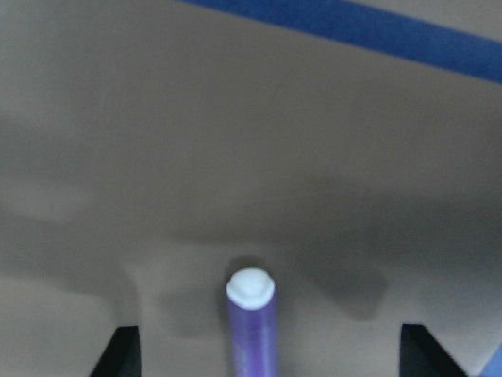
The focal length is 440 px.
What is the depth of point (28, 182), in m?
0.126
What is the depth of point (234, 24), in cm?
10.8
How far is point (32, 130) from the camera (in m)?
0.119
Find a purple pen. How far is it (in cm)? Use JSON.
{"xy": [251, 298], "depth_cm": 13.9}
